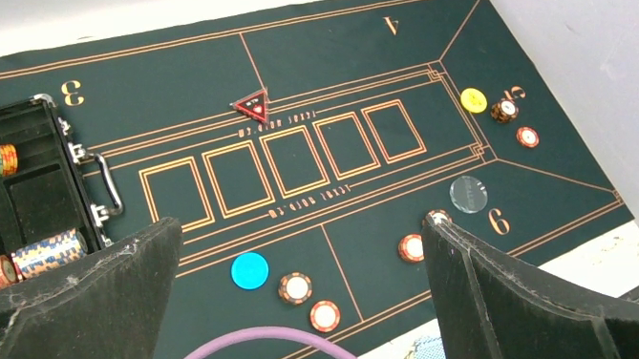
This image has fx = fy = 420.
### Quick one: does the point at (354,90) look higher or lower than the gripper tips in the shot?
Higher

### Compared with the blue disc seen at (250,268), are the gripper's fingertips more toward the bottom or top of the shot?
Top

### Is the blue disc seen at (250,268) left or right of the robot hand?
Left

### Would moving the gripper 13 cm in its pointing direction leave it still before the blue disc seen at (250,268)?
Yep

